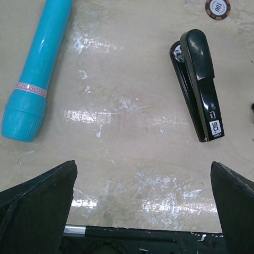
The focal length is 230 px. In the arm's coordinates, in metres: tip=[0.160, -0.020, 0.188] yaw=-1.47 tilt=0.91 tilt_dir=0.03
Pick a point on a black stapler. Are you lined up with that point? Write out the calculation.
Black stapler: pixel (199, 85)
Where the gripper would land if lowered straight down: (137, 153)
Offset right in the picture ~ 0.074 m
Offset up in the picture ~ 0.088 m
Picture right, in the arm's axes = (cos(yaw), sin(yaw)) = (cos(-1.47), sin(-1.47)) = (0.101, -0.995)
Picture up, in the arm's axes = (-sin(yaw), cos(yaw)) = (0.995, 0.101)
Move = offset right * picture right + offset up * picture up = 0.074 * (0.101, -0.995) + 0.088 * (0.995, 0.101) = (0.095, -0.065) m
Target = tip + move = (0.160, -0.020) + (0.095, -0.065) = (0.255, -0.085) m
Length of the move = sqrt(0.095**2 + (-0.065)**2) = 0.115 m
Lined up (within 0.02 m)? 0.115 >= 0.02, so no
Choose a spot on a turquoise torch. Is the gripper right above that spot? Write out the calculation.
Turquoise torch: pixel (36, 69)
Where the gripper would land if lowered straight down: (137, 153)
Offset right in the picture ~ -0.129 m
Offset up in the picture ~ 0.106 m
Picture right, in the arm's axes = (cos(yaw), sin(yaw)) = (cos(-1.47), sin(-1.47)) = (0.101, -0.995)
Picture up, in the arm's axes = (-sin(yaw), cos(yaw)) = (0.995, 0.101)
Move = offset right * picture right + offset up * picture up = -0.129 * (0.101, -0.995) + 0.106 * (0.995, 0.101) = (0.092, 0.139) m
Target = tip + move = (0.160, -0.020) + (0.092, 0.139) = (0.252, 0.119) m
Length of the move = sqrt(0.092**2 + 0.139**2) = 0.167 m
Lined up (within 0.02 m)? 0.167 >= 0.02, so no
